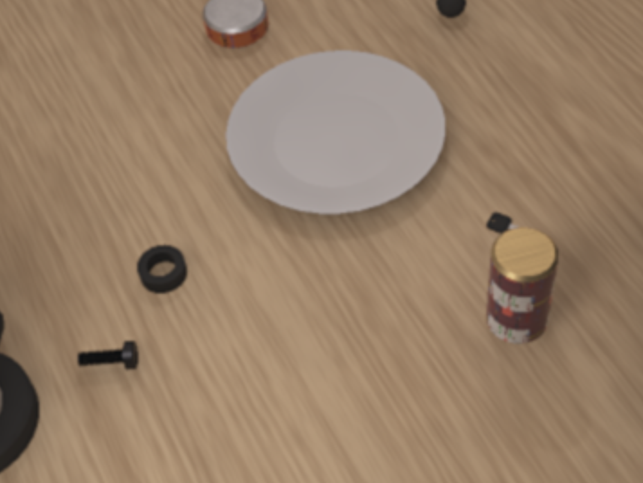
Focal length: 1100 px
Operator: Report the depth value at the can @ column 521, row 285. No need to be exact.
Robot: 1.1 m
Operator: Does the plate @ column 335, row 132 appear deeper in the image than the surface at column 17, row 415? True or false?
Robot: true
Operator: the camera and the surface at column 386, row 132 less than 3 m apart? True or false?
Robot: true
